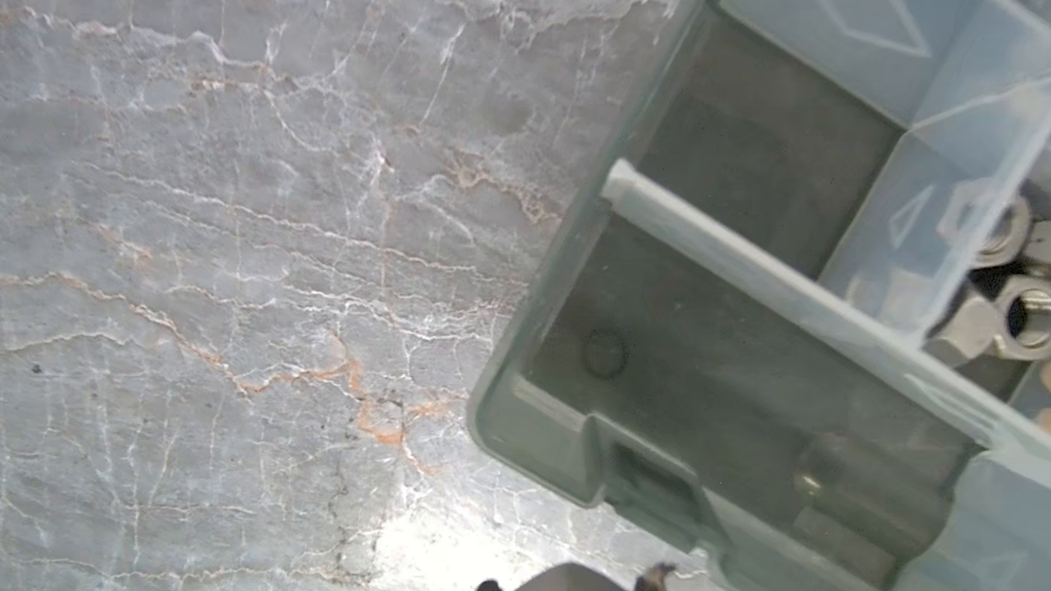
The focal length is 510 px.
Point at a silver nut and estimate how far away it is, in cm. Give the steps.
Location: (1036, 304)
Opposite edges: (1031, 360), (1036, 277)
Apparent size = √((1036 - 1031)² + (360 - 277)²) = 83 px
True size ≈ 2.3 cm
Depth = focal length · true size / apparent size = 510 · 2.3 / 83 = 14.1 cm
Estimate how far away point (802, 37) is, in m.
0.143
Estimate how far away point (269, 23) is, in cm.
15.8
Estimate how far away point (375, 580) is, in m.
0.175
